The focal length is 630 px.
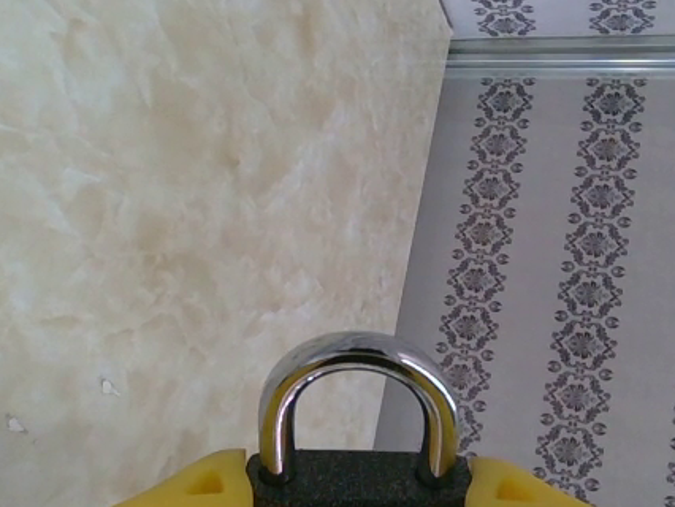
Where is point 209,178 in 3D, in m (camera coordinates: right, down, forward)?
(-0.074, -0.044, 0.367)

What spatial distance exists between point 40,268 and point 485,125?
0.657 metres

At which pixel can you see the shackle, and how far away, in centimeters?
[358,358], 8.1 centimeters

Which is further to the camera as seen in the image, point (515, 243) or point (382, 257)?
point (515, 243)

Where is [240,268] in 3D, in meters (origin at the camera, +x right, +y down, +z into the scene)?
(-0.063, 0.010, 0.408)

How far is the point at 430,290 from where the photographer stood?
0.781m

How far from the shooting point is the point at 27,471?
0.269 metres

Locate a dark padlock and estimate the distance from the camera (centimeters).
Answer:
(358, 482), 8.7 centimeters

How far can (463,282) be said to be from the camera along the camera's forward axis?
0.768m

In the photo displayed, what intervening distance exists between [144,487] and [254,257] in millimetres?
157

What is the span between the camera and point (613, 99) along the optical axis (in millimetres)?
759

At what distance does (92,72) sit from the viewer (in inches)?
11.06

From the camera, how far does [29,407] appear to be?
10.50 inches

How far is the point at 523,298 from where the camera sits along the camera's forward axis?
29.02 inches

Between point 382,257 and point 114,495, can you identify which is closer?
point 114,495

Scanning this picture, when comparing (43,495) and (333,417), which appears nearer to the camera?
(43,495)

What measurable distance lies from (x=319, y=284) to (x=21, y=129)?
30.0cm

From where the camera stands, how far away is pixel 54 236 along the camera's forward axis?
10.65 inches

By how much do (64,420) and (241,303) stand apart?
15.0 cm
